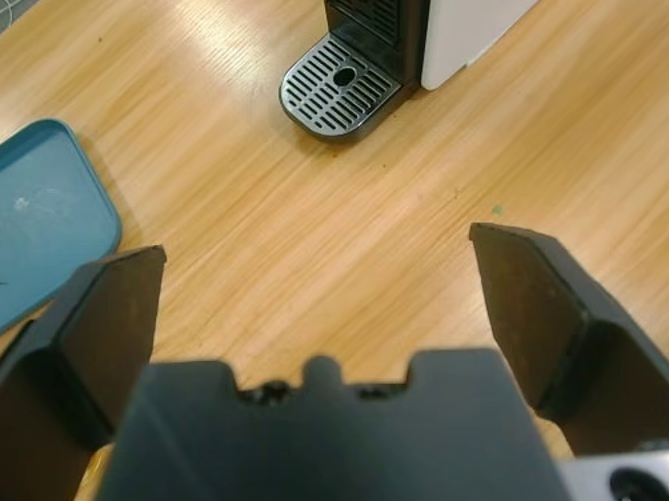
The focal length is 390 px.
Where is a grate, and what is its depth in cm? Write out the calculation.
Location: (332, 89)
Endpoints: (299, 123), (364, 58)
Apparent size = √((364 - 299)² + (123 - 58)²) = 92 px
Actual size ≈ 7.6 cm
Depth = focal length × actual size / apparent size = 390 × 7.6 / 92 = 32.2 cm
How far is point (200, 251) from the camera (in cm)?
32.7
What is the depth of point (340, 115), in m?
0.311
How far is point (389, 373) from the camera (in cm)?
28.0
